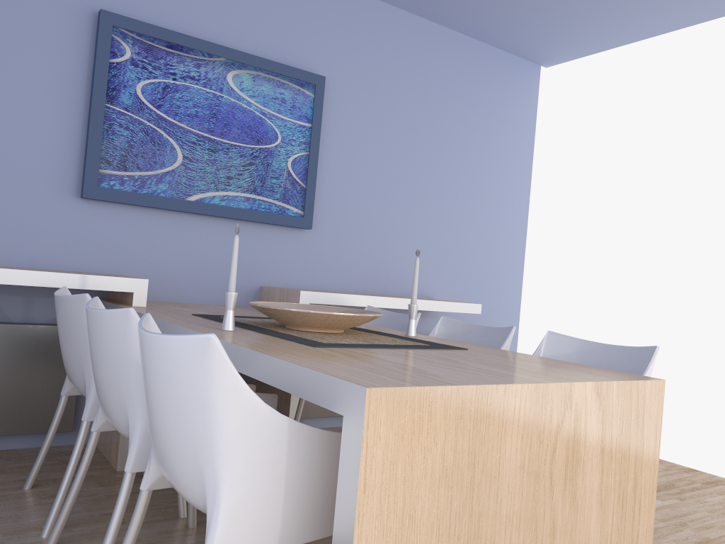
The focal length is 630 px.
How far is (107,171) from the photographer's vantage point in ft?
9.94

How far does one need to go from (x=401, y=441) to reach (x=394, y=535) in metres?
0.18

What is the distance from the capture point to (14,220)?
2875 mm

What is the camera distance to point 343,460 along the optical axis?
120cm

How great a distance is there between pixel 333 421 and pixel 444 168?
1.85 meters

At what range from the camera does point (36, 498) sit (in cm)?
234

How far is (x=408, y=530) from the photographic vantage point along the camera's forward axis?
4.01ft

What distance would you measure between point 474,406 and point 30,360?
2339mm

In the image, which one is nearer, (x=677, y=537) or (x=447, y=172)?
(x=677, y=537)

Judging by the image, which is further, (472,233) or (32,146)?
(472,233)

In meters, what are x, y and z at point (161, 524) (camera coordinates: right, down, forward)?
(-0.71, 0.89, 2.21)

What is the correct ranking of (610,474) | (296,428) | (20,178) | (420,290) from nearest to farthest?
(296,428) → (610,474) → (20,178) → (420,290)

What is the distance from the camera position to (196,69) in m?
3.26

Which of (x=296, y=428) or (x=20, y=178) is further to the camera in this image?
(x=20, y=178)

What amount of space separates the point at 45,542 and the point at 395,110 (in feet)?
10.1

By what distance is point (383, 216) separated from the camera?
4.05 meters

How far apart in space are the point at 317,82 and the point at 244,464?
2.87 metres

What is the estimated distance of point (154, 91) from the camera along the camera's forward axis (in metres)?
3.14

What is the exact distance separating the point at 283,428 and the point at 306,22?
3027mm

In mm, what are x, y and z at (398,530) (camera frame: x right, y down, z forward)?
(69, 498, 1209)

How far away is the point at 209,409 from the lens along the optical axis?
118cm

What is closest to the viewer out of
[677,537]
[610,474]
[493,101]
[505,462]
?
[505,462]

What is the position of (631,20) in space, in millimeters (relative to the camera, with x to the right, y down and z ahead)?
(1693, -1577, 3946)
